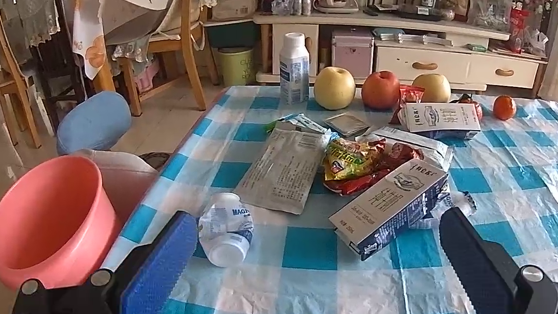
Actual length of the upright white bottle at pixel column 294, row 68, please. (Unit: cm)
14.1
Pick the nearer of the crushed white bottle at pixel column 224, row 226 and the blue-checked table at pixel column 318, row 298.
blue-checked table
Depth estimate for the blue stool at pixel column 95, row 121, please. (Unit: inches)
22.6
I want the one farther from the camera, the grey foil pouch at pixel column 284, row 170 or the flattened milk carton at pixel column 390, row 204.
grey foil pouch
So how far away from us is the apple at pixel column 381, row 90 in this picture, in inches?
21.6
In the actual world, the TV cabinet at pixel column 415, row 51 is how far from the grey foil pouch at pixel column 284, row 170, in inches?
53.3
